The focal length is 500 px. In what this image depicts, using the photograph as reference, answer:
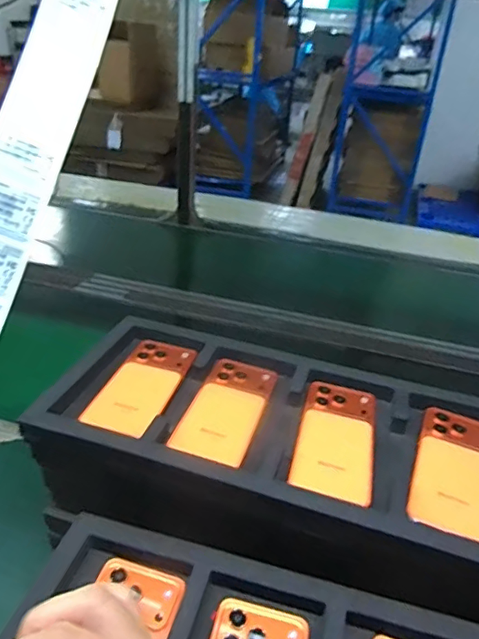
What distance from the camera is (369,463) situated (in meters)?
0.481

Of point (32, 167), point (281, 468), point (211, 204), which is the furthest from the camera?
point (211, 204)

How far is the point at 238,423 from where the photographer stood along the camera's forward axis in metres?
0.517

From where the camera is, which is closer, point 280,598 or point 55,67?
point 55,67

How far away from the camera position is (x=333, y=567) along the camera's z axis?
0.443 m

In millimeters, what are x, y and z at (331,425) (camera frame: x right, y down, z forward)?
(97, 113, 526)

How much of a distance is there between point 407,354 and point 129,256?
1.026m

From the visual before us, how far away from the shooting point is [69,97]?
0.329 metres

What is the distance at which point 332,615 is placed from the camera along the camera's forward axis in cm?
40.7

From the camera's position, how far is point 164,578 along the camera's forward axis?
431 mm

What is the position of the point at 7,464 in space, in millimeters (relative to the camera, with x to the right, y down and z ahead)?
(-394, 246, 843)

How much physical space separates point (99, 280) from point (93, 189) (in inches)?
35.89

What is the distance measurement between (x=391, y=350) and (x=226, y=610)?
0.688 m

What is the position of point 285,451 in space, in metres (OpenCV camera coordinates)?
(0.046, 0.129, 0.486)

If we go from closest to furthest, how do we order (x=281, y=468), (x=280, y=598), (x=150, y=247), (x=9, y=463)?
(x=280, y=598)
(x=281, y=468)
(x=9, y=463)
(x=150, y=247)

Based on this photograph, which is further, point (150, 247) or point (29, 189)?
point (150, 247)

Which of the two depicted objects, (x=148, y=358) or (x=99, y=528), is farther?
(x=148, y=358)

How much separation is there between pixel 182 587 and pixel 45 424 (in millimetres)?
194

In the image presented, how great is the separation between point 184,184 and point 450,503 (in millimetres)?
1247

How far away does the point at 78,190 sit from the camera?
6.013 ft

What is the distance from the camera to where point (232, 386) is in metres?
0.571

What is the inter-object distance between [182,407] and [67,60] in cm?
33.8

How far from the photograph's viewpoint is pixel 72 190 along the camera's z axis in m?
1.807
